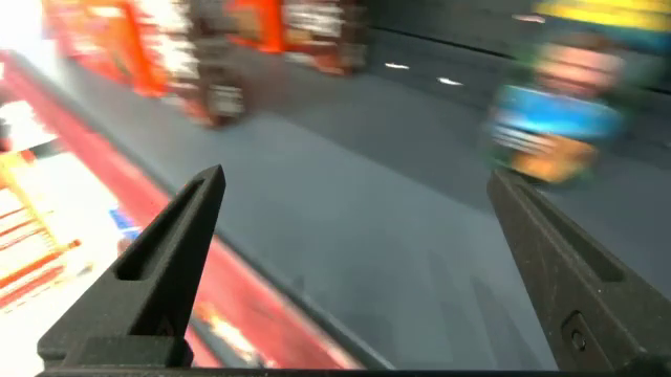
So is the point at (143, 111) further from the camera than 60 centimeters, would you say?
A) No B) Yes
A
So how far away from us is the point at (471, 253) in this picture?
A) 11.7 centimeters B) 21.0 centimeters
B
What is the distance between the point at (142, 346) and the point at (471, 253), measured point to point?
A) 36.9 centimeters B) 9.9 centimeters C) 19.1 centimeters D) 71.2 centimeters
C
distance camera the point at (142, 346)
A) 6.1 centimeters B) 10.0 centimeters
A
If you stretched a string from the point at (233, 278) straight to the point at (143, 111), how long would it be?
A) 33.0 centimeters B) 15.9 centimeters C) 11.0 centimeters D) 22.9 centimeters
D
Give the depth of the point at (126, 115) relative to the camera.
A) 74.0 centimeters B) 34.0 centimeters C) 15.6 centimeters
B
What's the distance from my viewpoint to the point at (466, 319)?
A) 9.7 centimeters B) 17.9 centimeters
B
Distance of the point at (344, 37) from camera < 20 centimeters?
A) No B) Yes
A
